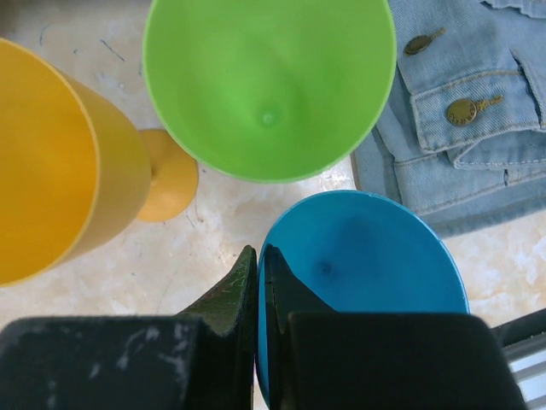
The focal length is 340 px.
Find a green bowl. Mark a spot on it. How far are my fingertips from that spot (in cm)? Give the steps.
Where the fingertips would meet: pixel (264, 253), depth ≈ 14.9 cm
Green bowl: pixel (268, 89), depth ≈ 20.2 cm
Forward = object depth - fingertip depth = 20.2 - 14.9 = 5.3 cm
Right of the fingertips ≈ 0.1 cm
Down from the fingertips ≈ -9.2 cm
Total distance = √(forward² + right² + down²) = √(5.3² + 0.1² + (-9.2)²) = 10.6 cm
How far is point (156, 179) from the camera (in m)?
0.271
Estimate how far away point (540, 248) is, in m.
0.287
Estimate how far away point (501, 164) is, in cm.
24.8
